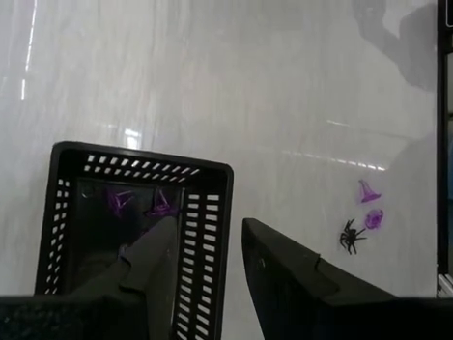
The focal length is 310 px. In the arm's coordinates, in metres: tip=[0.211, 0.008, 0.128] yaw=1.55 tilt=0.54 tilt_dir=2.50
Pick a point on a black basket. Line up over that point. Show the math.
Black basket: at (95, 170)
Where the gripper would land: (138, 216)
Gap right in the picture ≈ -0.033 m
Gap up in the picture ≈ 0.032 m
Picture right, in the arm's axes = (cos(yaw), sin(yaw)) = (cos(1.55), sin(1.55)) = (0.021, 1.000)
Picture up, in the arm's axes = (-sin(yaw), cos(yaw)) = (-1.000, 0.021)
Move = gap right × picture right + gap up × picture up = -0.033 × (0.021, 1.000) + 0.032 × (-1.000, 0.021) = (-0.033, -0.032) m
Target = tip + move = (0.211, 0.008) + (-0.033, -0.032) = (0.178, -0.024) m
Distance to move = √((-0.033)² + (-0.032)²) = 0.046 m
Lined up before the move (within 0.02 m)? 0.046 ≥ 0.02, so no
